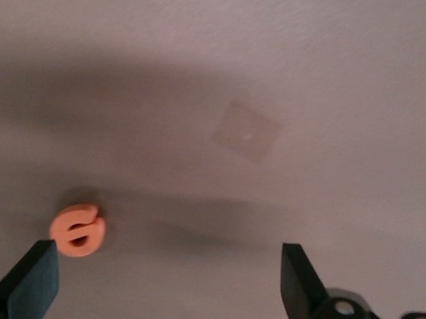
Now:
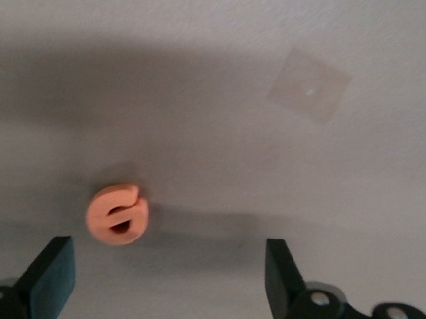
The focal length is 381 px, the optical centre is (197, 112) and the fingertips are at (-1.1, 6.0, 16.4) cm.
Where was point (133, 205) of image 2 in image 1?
[91, 223]
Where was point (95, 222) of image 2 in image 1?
[58, 235]
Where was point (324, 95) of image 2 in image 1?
[258, 140]
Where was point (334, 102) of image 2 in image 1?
[267, 145]
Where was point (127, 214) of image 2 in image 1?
[85, 230]
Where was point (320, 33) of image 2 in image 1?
[256, 89]
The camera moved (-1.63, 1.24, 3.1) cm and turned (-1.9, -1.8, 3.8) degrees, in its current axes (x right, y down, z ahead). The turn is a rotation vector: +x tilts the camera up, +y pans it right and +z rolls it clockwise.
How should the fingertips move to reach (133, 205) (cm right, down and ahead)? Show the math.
In image 1: (91, 223)
Lens distortion: small
Without the rotation = (91, 223) rotated by (1.9, 1.8, -3.8) degrees = (112, 215)
Shift in x = 112 - 133 = -21 px
Pixels from centre = 112 - 197 = -85 px
Depth = (focal length × move right - pixels from centre × move ahead) / shift = (381 × (-1.63) - (-85) × 3.1) / (-21) = (-621.03 - (-263.5)) / (-21) = -357.53 / (-21) = 17.0 cm
Right of the camera = (x - centre x) × depth / focal length = (133 - 197) × 17.0 / 381 = -2.9 cm
Down from the camera = (y - centre y) × depth / focal length = (205 - 112) × 17.0 / 381 = 4.1 cm
From the fingertips = (right, down, depth) - fingertips = (-2.9, 4.1, 17.0) - (-1.1, 6.0, 16.4) = (-1.8, -1.9, 0.6) cm
Would closing now pinch that exact spot? maybe
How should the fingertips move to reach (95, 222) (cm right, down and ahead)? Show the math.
In image 1: (58, 235)
Lens distortion: small, but the shift is too small to rely on once the turn is undone
Depth by eye ≈ 15.8 cm
Right of the camera = (x - centre x) × depth / focal length = (95 - 197) × 15.8 / 381 = -4.2 cm
Down from the camera = (y - centre y) × depth / focal length = (222 - 112) × 15.8 / 381 = 4.6 cm
From the fingertips = (right, down, depth) - fingertips = (-4.2, 4.6, 15.8) - (-1.1, 6.0, 16.4) = (-3.1, -1.4, -0.6) cm
Would closing now pinch that exact spot? maybe
